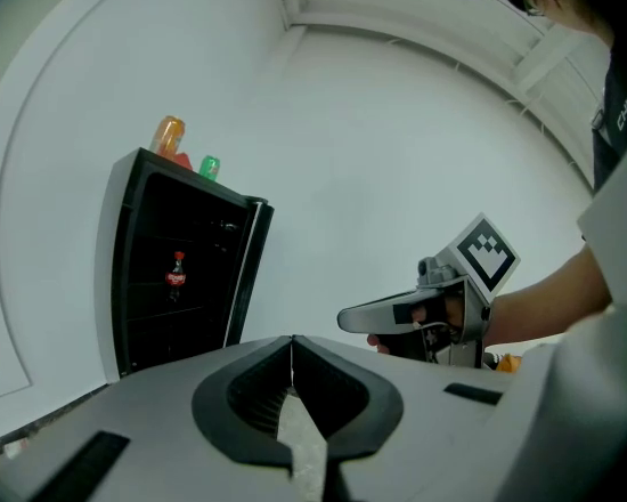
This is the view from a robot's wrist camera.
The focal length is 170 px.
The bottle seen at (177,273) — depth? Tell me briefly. Close to 41.8 centimetres.
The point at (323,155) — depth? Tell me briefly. Close to 82.2 centimetres.
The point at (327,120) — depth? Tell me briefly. Close to 81.1 centimetres.
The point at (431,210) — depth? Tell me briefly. Close to 77.2 centimetres.
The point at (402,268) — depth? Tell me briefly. Close to 79.6 centimetres.
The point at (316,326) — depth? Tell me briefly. Close to 85.1 centimetres.
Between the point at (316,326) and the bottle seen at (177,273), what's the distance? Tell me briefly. 68.5 centimetres
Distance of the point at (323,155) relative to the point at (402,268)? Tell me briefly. Roughly 68.9 centimetres in a straight line.
